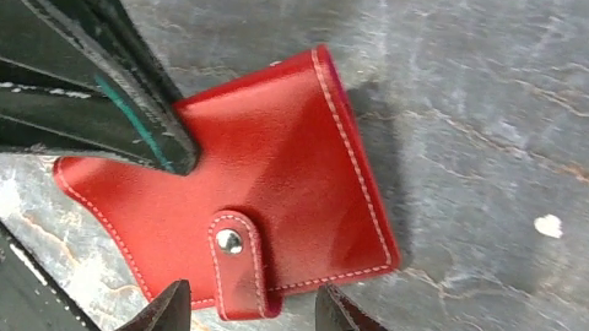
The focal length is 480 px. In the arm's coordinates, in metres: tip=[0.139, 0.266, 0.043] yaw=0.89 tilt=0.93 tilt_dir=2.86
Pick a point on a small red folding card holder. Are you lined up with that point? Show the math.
Small red folding card holder: pixel (277, 215)
Going straight down, the gripper lands at: (275, 284)
Offset right in the image ≈ 0.004 m
Offset up in the image ≈ 0.024 m
Image right, in the arm's axes = (cos(yaw), sin(yaw)) = (cos(0.89), sin(0.89)) = (0.629, 0.777)
Image up, in the arm's axes = (-sin(yaw), cos(yaw)) = (-0.777, 0.629)
Move = offset right * image right + offset up * image up = 0.004 * (0.629, 0.777) + 0.024 * (-0.777, 0.629) = (-0.016, 0.018) m
Goal = tip + move = (0.139, 0.266) + (-0.016, 0.018) = (0.123, 0.284) m
Length of the move = sqrt((-0.016)^2 + 0.018^2) = 0.024 m
Lined up (within 0.02 m)? 0.024 >= 0.02, so no
